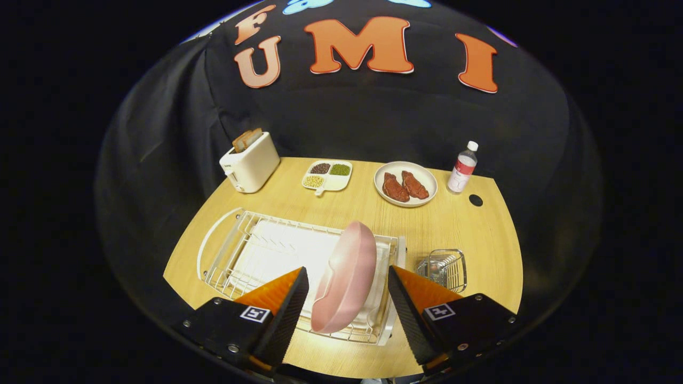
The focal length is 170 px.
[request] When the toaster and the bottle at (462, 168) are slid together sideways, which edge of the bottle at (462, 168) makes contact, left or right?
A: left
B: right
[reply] A
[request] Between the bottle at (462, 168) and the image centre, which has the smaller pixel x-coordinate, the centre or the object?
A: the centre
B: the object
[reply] A
